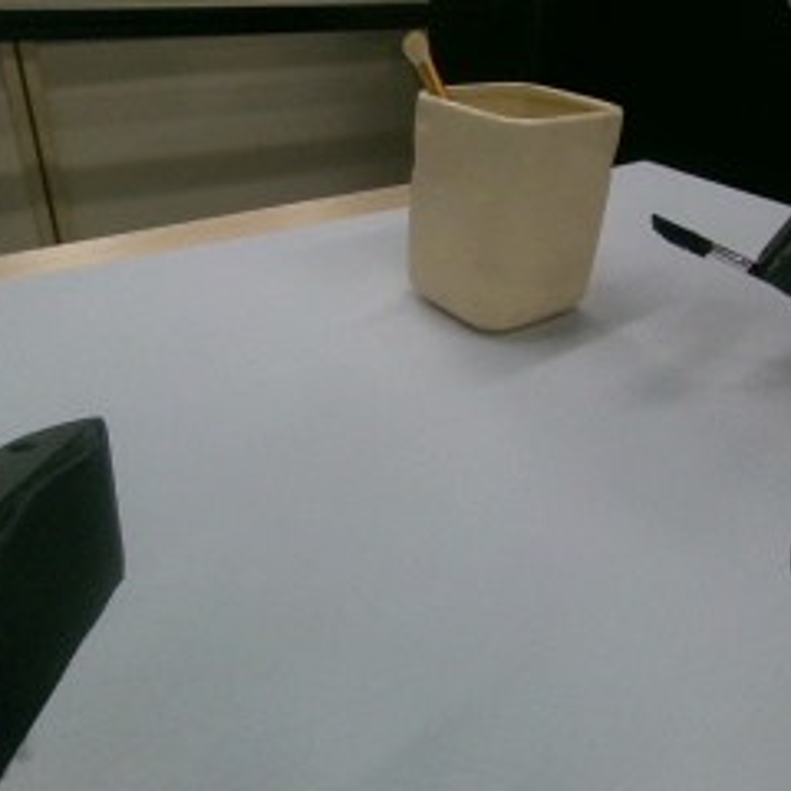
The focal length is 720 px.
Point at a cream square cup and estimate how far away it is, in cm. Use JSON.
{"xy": [519, 140], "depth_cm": 31.6}
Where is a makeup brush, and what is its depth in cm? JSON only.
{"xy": [416, 41], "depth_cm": 35.3}
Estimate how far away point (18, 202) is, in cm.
137.9
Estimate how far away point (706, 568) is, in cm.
24.3
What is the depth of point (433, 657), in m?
0.208
